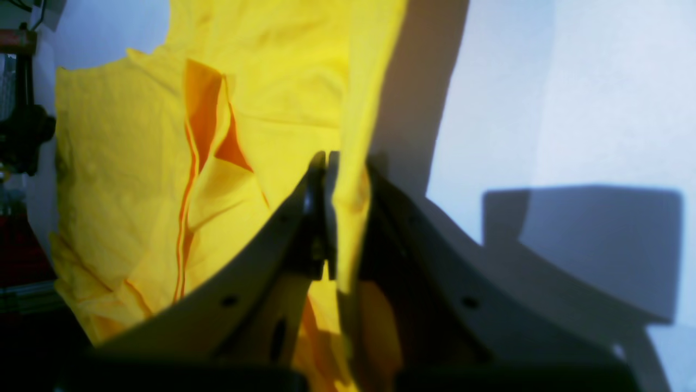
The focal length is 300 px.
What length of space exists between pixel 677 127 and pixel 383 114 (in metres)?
0.088

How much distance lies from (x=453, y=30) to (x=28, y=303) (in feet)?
3.714

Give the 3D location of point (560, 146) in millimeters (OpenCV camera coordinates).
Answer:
(65, -15, 92)

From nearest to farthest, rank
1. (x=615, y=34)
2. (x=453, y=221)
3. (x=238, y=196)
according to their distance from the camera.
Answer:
(x=615, y=34), (x=453, y=221), (x=238, y=196)

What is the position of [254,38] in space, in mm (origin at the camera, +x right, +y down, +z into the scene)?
(-49, -81, 154)

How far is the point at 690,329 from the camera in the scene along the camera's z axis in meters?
0.079

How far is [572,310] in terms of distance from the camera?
95mm

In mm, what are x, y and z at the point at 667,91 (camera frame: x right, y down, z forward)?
(83, -27, 76)

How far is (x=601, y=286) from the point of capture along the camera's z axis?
90 mm

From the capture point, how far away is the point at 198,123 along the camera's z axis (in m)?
0.180

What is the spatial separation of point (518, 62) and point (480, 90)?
1.3cm

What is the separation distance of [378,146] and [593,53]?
0.244 ft

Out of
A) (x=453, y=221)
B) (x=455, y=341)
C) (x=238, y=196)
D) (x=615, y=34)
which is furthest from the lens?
(x=238, y=196)

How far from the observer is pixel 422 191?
4.69 inches

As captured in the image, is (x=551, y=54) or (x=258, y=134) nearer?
(x=551, y=54)

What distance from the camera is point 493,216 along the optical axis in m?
0.105

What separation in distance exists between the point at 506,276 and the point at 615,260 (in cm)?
3.1

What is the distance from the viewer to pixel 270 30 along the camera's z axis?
0.146 meters

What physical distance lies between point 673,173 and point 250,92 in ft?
0.544

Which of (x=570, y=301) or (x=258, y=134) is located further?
(x=258, y=134)

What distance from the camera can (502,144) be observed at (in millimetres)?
101

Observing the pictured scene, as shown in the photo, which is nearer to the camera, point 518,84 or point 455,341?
point 455,341

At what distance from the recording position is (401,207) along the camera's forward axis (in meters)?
0.090
